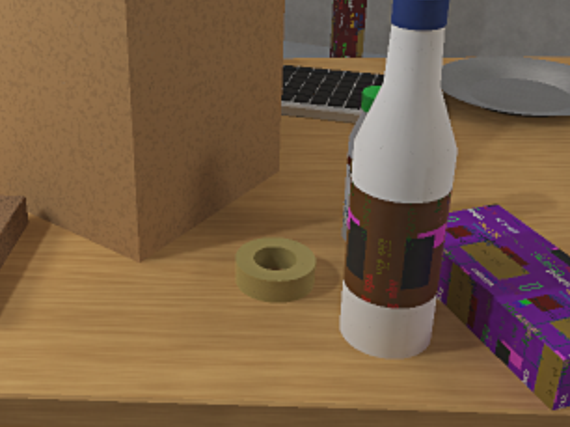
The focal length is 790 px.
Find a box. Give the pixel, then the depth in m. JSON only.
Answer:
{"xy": [546, 312], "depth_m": 0.518}

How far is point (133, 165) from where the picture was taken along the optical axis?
57.0cm

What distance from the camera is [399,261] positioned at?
1.622 feet

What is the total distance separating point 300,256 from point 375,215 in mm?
124

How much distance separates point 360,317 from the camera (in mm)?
525

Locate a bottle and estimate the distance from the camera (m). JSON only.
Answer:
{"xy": [401, 189], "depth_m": 0.470}

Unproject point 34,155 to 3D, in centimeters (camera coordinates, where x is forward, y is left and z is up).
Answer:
(63.4, 20.8, 4.8)

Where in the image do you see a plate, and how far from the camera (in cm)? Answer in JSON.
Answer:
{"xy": [526, 86], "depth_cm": 96.5}

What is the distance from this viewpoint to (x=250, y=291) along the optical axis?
57.9 cm

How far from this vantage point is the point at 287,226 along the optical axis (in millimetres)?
671

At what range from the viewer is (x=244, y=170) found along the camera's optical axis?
0.706 m

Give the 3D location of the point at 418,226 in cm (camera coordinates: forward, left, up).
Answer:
(48.3, -7.7, -0.7)

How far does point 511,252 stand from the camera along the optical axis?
57.7cm

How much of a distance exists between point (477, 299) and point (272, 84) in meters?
0.268

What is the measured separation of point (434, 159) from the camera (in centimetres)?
46.5
